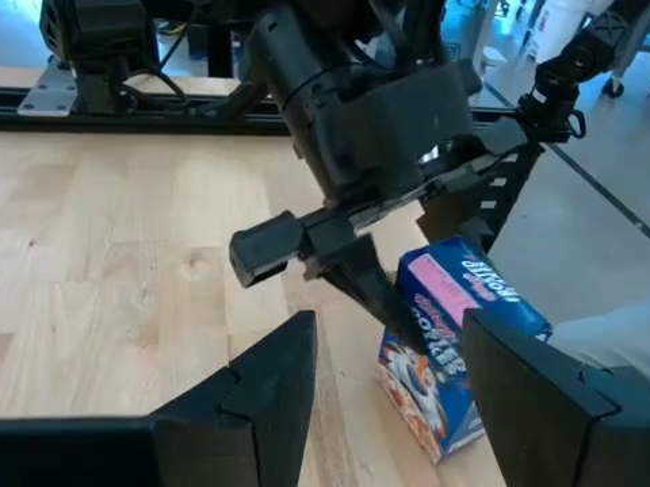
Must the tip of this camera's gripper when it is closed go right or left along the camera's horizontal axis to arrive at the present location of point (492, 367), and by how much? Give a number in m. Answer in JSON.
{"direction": "right", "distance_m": 0.018}

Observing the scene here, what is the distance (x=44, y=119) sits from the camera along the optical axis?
0.492 metres

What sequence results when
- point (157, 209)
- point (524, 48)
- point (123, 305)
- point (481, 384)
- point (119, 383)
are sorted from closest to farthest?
point (481, 384), point (119, 383), point (123, 305), point (157, 209), point (524, 48)

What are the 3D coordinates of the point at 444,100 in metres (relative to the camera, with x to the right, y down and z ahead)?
(0.051, -0.061, 0.185)

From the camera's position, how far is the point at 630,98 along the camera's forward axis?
3.397 m

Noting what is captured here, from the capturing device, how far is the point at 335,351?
322mm

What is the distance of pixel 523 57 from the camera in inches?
143.56

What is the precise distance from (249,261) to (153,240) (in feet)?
0.741

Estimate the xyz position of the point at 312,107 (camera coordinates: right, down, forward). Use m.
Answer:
(-0.006, -0.069, 0.225)

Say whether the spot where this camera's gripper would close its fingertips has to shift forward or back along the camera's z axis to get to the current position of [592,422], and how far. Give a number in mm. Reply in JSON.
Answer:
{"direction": "back", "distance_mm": 53}

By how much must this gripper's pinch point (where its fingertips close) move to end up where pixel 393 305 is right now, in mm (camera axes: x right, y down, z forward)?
(20, 12, 119)

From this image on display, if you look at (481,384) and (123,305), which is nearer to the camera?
(481,384)

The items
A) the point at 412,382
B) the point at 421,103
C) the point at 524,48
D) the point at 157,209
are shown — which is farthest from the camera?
the point at 524,48

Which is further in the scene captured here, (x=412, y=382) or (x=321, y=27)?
(x=412, y=382)

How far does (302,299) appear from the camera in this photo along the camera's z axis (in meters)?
0.357

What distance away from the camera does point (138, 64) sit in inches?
20.49

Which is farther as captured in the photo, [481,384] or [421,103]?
[421,103]

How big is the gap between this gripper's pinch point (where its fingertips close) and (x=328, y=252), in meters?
0.105

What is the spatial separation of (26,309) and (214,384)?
32.1cm

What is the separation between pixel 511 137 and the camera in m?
0.249

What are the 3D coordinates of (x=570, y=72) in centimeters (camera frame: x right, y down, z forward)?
(33.1, -23.1, 57.3)

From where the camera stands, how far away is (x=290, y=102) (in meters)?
0.235

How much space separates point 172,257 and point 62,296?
84mm

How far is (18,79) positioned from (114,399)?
50.3 centimetres

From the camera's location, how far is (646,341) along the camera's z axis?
64.2 centimetres

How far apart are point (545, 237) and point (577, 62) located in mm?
1414
